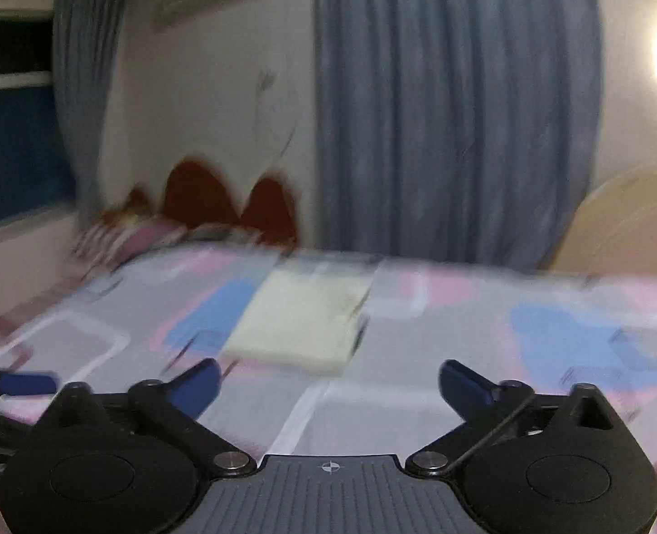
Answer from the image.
Measured from the camera, the closer of the spot at pixel (x=503, y=350) and the spot at pixel (x=461, y=113) is the spot at pixel (x=503, y=350).
In this image, the depth of the spot at pixel (x=321, y=268) is roughly 78.7 cm.
From the viewpoint of this photo, the spot at pixel (x=100, y=350) is 46.9 cm away.
Relative to the spot at pixel (x=611, y=360), the spot at pixel (x=493, y=123) is further back by 90.5 cm.
